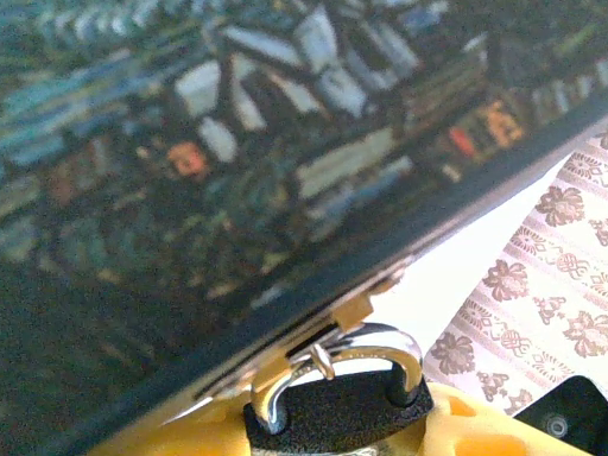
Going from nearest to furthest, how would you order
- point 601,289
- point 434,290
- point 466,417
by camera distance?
point 466,417, point 434,290, point 601,289

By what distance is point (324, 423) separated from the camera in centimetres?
7.3

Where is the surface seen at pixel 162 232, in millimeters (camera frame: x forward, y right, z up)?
(51, -15, -1)

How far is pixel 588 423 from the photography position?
15.1 cm

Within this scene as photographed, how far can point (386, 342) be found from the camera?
7.0cm

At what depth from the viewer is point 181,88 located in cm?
5.4

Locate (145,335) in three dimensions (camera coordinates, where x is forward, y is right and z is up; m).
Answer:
(0.050, -0.017, -0.012)

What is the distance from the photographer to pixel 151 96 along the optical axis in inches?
2.11

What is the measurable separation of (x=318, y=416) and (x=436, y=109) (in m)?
0.05

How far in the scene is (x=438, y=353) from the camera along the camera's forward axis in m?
0.72

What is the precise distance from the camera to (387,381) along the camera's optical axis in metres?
0.08

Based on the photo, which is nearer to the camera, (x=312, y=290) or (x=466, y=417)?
(x=312, y=290)

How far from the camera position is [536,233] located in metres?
0.70

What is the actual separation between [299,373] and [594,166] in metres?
0.77

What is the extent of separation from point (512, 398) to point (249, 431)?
0.69 m

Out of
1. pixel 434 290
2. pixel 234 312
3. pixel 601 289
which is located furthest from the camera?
pixel 601 289

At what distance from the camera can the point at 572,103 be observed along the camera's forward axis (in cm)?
5.6

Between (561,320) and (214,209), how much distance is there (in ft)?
2.37

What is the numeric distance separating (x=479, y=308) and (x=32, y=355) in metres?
0.74

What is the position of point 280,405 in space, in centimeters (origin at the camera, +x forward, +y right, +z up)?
(7.3, -0.4, -2.9)

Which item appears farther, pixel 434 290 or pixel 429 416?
pixel 434 290

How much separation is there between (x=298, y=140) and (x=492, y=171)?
23mm

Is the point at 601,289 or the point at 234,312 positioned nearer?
the point at 234,312
